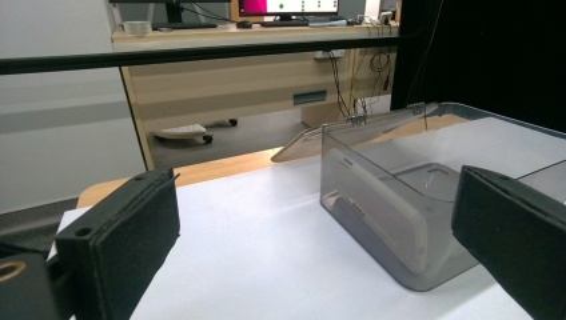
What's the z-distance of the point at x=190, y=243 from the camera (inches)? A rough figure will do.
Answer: Close to 12 in.
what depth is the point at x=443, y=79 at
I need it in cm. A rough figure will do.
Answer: Maybe 147 cm.
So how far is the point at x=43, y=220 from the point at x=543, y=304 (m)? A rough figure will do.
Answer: Just about 1.66 m.
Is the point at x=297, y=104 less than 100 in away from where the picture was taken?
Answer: yes
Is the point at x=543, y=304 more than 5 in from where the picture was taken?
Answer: no
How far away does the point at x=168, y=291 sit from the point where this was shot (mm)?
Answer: Around 253 mm.
